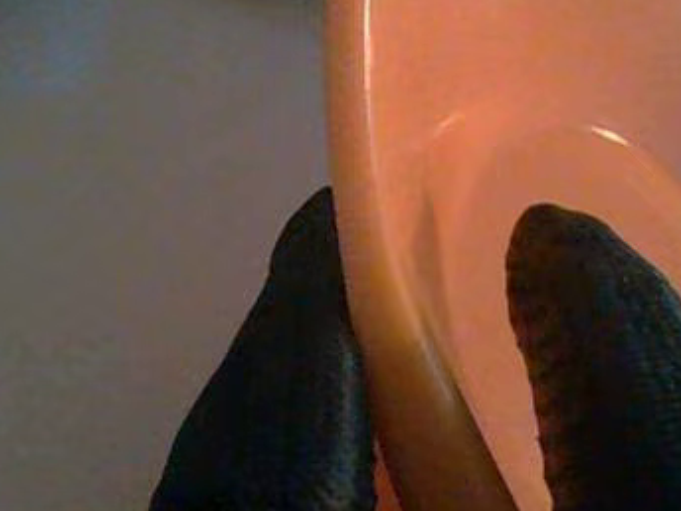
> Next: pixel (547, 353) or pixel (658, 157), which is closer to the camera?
pixel (547, 353)
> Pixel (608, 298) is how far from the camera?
72 millimeters
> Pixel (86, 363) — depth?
143 millimeters
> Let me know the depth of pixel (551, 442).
73 millimeters
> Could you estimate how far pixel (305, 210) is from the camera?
87 millimeters
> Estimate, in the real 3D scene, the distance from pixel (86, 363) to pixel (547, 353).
93 millimeters
